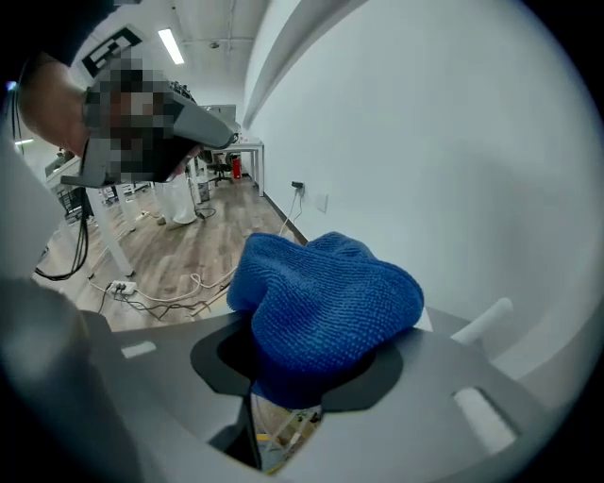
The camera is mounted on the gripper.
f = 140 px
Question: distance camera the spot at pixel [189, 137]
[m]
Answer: 0.090 m

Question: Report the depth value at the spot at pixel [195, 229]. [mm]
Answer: 1105 mm

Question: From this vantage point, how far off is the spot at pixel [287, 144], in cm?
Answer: 97.2 cm

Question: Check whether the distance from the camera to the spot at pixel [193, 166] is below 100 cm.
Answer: No

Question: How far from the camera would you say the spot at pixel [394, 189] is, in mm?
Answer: 354 mm

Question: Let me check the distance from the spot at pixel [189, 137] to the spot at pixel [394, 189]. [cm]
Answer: 45.2 cm

